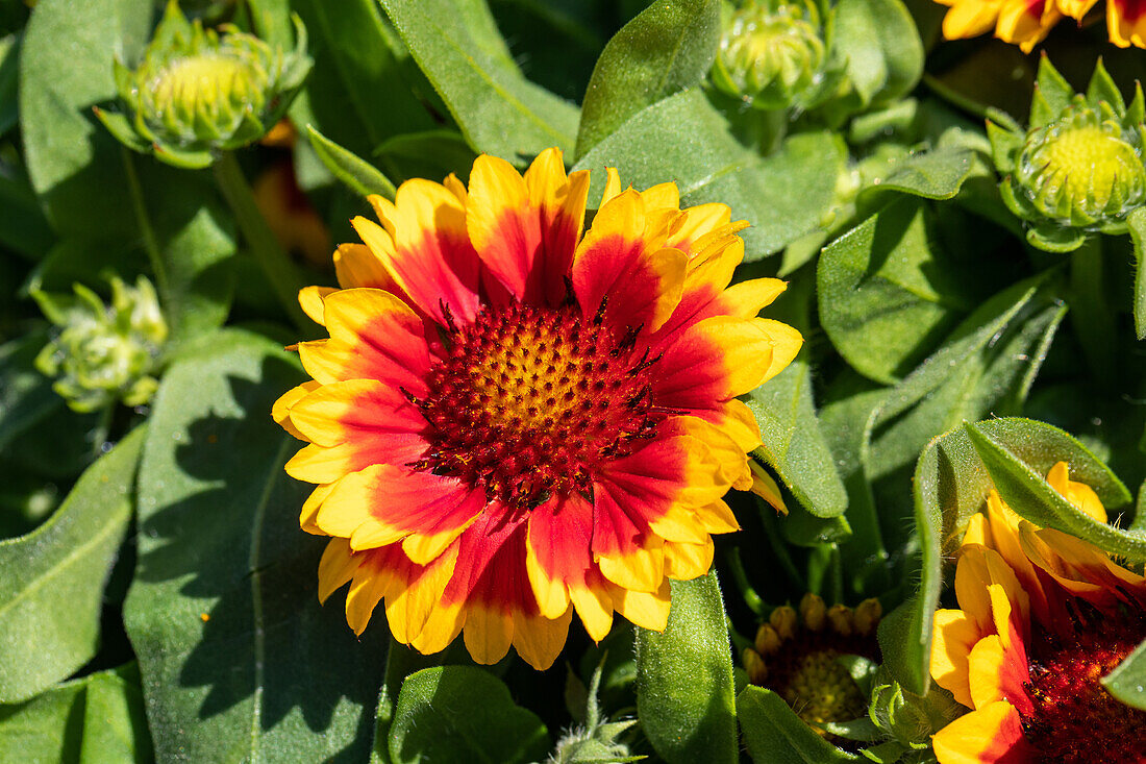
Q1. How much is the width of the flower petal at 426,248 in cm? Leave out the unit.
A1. 1.2

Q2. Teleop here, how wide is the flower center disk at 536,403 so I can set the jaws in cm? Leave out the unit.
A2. 3.1

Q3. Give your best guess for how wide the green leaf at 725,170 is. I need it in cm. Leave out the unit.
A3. 2.1

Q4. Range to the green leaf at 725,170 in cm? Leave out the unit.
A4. 23.1

